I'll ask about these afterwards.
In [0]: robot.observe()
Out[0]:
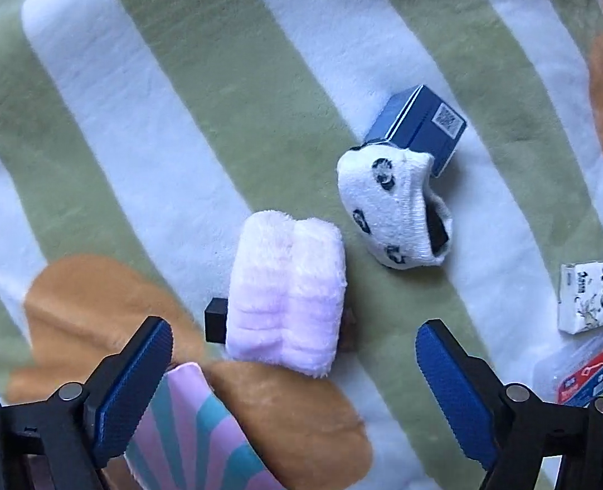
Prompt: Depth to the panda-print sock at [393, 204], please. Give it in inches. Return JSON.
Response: {"value_in": 6}

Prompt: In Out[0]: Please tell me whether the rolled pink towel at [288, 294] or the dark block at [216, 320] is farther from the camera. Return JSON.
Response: {"value": "dark block"}

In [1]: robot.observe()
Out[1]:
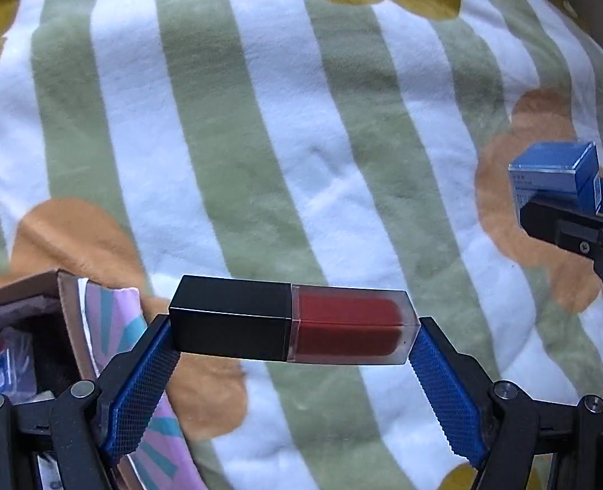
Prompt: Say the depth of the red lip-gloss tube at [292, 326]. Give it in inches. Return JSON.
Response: {"value_in": 4}

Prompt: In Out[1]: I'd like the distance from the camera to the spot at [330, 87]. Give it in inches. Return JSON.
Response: {"value_in": 11}

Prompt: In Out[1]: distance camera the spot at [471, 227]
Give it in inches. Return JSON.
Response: {"value_in": 12}

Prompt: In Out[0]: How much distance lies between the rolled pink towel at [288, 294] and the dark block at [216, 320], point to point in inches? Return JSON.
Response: {"value_in": 2}

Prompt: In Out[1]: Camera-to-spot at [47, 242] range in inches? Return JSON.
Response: {"value_in": 9}

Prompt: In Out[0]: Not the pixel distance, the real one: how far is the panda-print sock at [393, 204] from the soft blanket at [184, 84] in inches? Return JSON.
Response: {"value_in": 5}

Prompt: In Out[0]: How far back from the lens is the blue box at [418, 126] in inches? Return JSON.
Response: {"value_in": 6}

